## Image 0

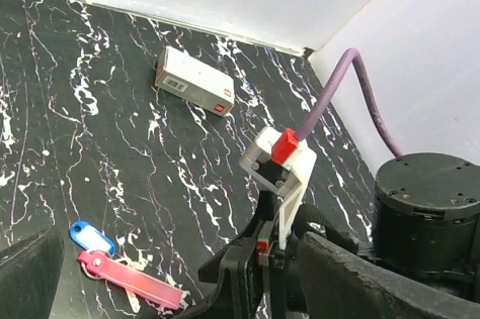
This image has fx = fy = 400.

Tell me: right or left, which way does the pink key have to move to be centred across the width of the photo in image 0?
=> right
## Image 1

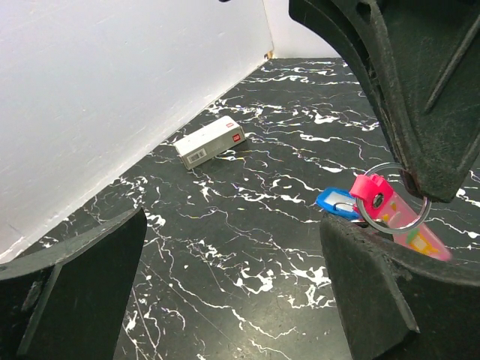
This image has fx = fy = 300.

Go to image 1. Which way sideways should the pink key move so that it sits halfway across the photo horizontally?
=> left
